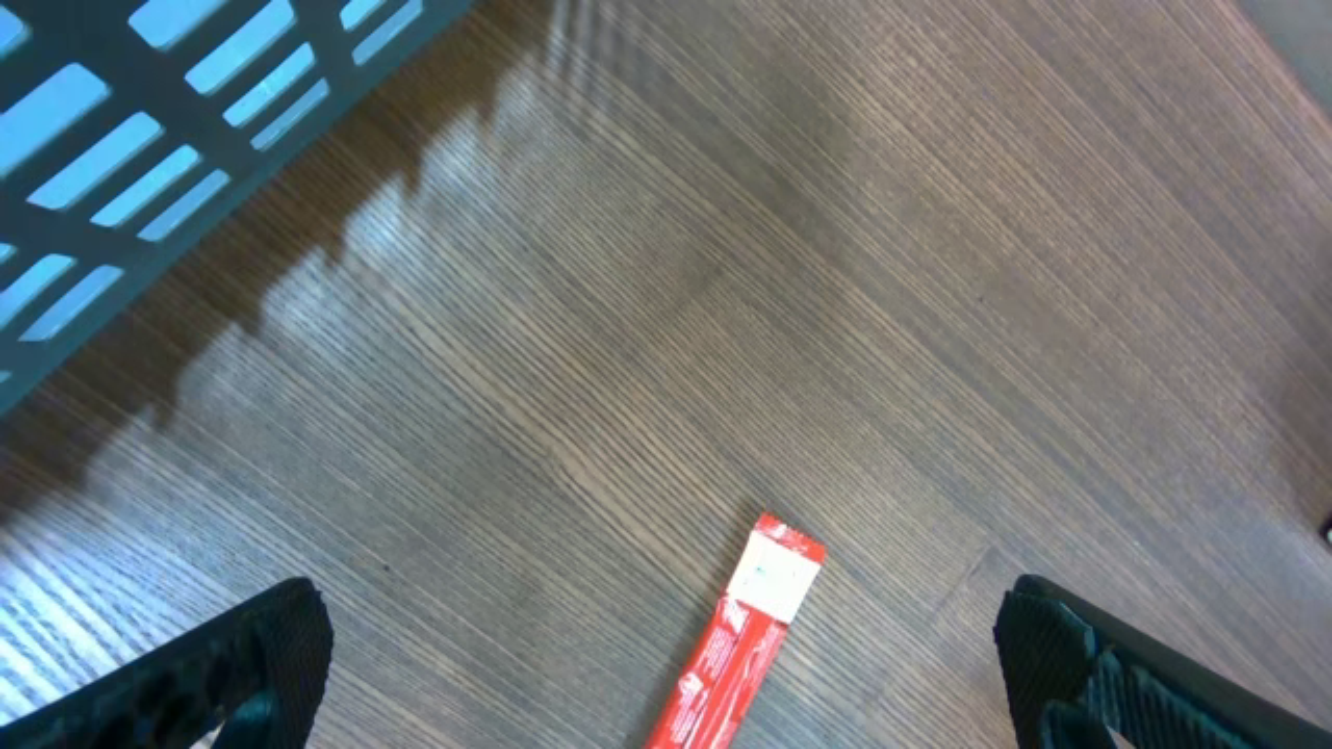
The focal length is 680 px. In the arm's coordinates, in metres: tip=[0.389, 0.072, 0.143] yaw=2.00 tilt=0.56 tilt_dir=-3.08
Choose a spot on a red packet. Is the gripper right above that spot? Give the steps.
Red packet: pixel (779, 564)
Where the gripper would land: (569, 493)
Gap right in the picture: about 0.079 m
Gap up in the picture: about -0.029 m
Picture right, in the arm's axes = (cos(yaw), sin(yaw)) = (cos(2.00), sin(2.00)) = (-0.416, 0.909)
Picture up, in the arm's axes = (-sin(yaw), cos(yaw)) = (-0.909, -0.416)
Move = gap right * picture right + gap up * picture up = 0.079 * (-0.416, 0.909) + (-0.029) * (-0.909, -0.416) = (-0.007, 0.084) m
Target = tip + move = (0.389, 0.072) + (-0.007, 0.084) = (0.382, 0.156) m
Distance to move = sqrt((-0.007)^2 + 0.084^2) = 0.084 m
Lined up (within 0.02 m)? 0.084 >= 0.02, so no
